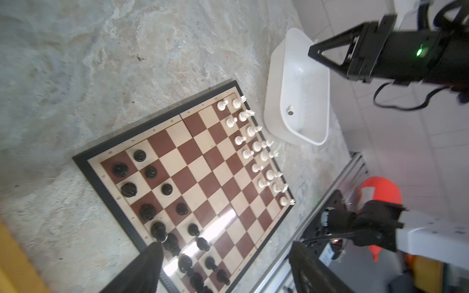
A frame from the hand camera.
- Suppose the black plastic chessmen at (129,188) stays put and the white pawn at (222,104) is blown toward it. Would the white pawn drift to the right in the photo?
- no
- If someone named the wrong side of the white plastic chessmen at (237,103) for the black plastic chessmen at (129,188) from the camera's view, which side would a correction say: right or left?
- left
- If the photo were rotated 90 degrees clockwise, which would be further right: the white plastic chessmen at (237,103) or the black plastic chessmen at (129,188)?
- the white plastic chessmen
